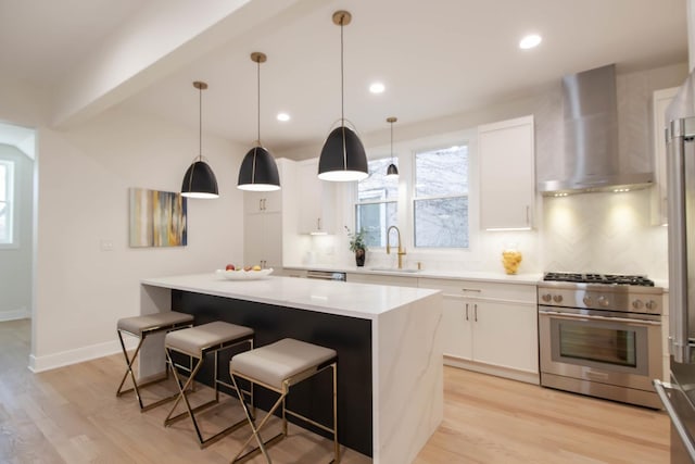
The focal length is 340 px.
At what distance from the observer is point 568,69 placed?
9.73ft

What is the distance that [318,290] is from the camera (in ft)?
7.74

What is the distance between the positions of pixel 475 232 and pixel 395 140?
1578mm

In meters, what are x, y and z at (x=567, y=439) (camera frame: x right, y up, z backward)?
(1.40, -1.32, -2.15)

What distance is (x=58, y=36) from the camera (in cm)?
261

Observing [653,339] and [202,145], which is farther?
[202,145]

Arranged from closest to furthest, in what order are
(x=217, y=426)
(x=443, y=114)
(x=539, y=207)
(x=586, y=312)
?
1. (x=217, y=426)
2. (x=586, y=312)
3. (x=539, y=207)
4. (x=443, y=114)

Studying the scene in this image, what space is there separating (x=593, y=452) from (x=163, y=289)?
3.48 meters

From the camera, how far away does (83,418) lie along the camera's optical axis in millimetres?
2402

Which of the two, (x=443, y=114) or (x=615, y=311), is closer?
(x=615, y=311)

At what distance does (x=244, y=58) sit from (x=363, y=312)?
2.33 metres

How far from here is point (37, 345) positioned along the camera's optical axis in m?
3.31

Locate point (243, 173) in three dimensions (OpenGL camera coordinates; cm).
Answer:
(-83, 47, -271)

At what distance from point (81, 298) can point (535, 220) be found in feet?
15.7

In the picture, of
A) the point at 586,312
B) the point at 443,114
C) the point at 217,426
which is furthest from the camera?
the point at 443,114

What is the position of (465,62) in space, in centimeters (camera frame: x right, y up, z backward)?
(100, 143, -287)

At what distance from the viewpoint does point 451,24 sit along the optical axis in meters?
2.36

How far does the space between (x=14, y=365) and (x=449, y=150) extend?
5.24 metres

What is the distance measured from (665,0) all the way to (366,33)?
188cm

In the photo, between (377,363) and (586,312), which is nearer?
(377,363)

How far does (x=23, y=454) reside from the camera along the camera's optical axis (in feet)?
6.60

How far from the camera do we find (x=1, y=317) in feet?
17.5

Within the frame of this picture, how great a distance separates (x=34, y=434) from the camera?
2.22m
